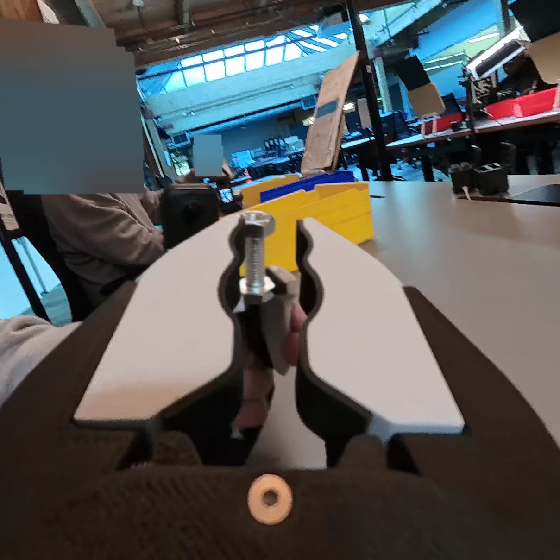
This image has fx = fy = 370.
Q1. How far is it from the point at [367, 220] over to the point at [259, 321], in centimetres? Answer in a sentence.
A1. Measured point to point, the point at [367, 220] and the point at [259, 321] are 49.3 centimetres apart.

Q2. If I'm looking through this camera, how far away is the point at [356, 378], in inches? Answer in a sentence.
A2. The point at [356, 378] is at a depth of 2.9 inches.

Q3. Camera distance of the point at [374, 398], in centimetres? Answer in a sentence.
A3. The point at [374, 398] has a depth from the camera of 7.2 centimetres.

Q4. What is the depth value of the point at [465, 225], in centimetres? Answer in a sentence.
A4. The point at [465, 225] appears at a camera distance of 62.6 centimetres.

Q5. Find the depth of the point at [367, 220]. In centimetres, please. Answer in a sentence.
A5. The point at [367, 220] sits 66.3 centimetres from the camera.

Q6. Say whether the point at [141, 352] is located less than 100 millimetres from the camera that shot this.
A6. Yes.

